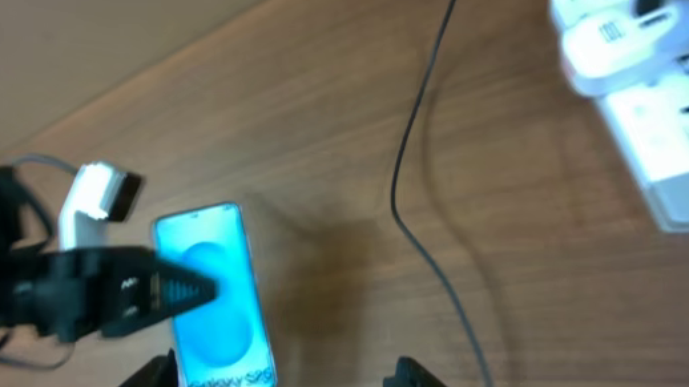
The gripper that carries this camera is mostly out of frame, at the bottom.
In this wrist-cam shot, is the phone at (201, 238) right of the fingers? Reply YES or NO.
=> NO
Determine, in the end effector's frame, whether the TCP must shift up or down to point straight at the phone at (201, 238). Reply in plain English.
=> In the gripper frame, pointing straight at the phone at (201, 238) requires the gripper to move down.
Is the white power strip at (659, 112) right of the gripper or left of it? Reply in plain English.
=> To reach the white power strip at (659, 112), the hand has to go right.
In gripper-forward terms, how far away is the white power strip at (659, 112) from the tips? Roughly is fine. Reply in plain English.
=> In the pointing direction, the distance still to close between the jaws and the white power strip at (659, 112) is 0.21 meters.
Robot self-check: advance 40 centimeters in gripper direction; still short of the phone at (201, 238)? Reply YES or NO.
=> NO
